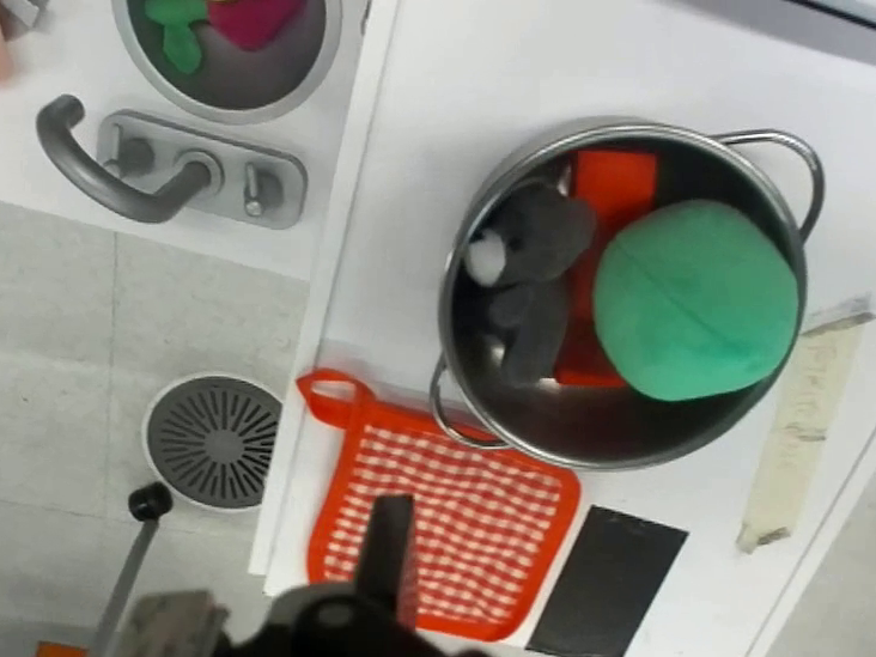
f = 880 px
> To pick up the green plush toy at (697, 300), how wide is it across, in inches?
Approximately 2.5 in.
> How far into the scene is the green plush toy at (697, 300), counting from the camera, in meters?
Approximately 0.267 m.
